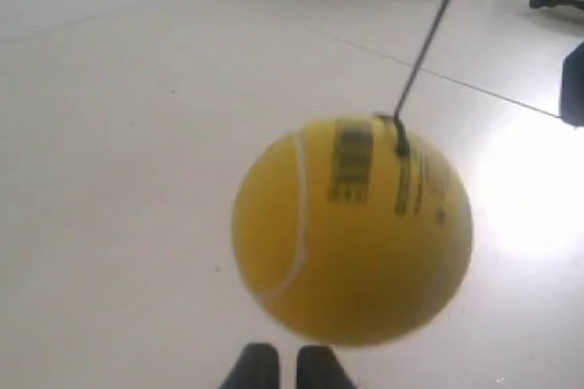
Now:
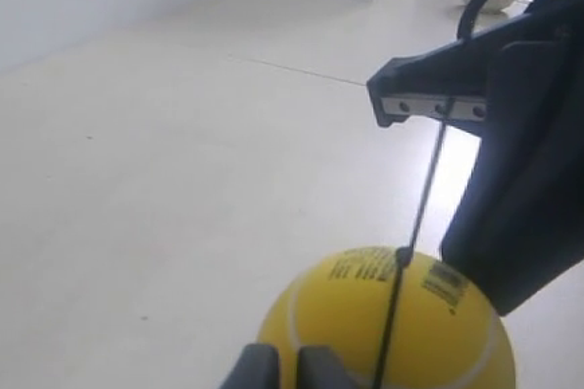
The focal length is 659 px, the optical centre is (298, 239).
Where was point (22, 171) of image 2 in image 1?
[107, 115]
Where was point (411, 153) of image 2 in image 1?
[482, 149]
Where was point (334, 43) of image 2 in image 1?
[413, 31]
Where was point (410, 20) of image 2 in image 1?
[489, 18]
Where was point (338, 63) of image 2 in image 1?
[416, 52]
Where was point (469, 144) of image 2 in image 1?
[541, 148]
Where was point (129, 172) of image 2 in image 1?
[208, 130]
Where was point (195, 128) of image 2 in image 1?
[272, 96]
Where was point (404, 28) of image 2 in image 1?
[483, 25]
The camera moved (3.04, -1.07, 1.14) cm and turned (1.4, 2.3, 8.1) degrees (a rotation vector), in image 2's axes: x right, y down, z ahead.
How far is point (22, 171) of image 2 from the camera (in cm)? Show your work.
In image 1: (107, 115)
Lens distortion: small
Corrected for the turn = (107, 115) rotated by (-1.4, -2.3, -8.1) degrees = (64, 160)
Shift in x = 64 - 22 = 42 px
Pixels from centre = 64 - 298 = -234 px
Depth = (focal length * move right - pixels from centre * move ahead) / shift = (659 * 3.04 - (-234) * 1.14) / 42 = (2003.36 - (-266.76)) / 42 = 2270.12 / 42 = 54.1 cm
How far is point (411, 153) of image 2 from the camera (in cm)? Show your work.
In image 1: (482, 149)
Lens distortion: small
Corrected for the turn = (482, 149) rotated by (-1.4, -2.3, -8.1) degrees = (440, 143)
Shift in x = 440 - 411 = 29 px
Pixels from centre = 440 - 298 = 142 px
Depth = (focal length * move right - pixels from centre * move ahead) / shift = (659 * 3.04 - 142 * 1.14) / 29 = (2003.36 - 161.88) / 29 = 1841.48 / 29 = 63.5 cm
